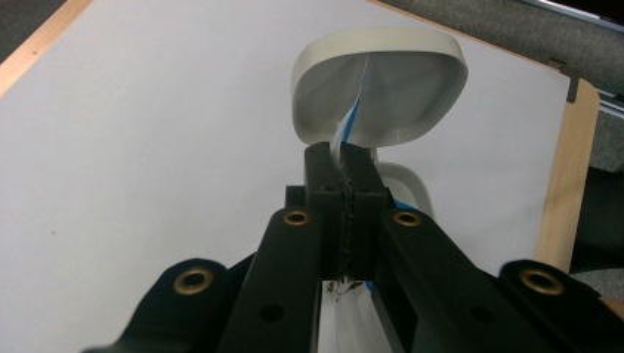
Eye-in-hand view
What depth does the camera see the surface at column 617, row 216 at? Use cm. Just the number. 30.7
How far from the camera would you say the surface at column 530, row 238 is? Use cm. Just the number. 28.2
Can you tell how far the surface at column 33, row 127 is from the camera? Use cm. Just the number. 29.2
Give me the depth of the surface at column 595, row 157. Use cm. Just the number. 106.7
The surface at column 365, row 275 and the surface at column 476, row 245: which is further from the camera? surface at column 476, row 245
